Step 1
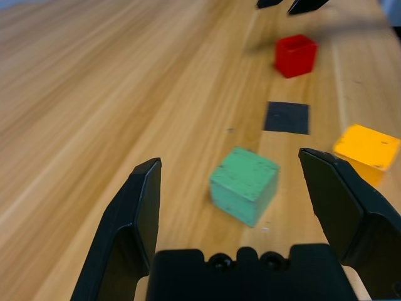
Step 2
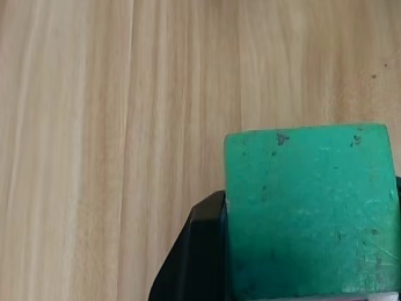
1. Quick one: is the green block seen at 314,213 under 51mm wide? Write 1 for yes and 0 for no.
1
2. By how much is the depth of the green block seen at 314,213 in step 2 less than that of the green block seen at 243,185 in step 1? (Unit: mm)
76mm.
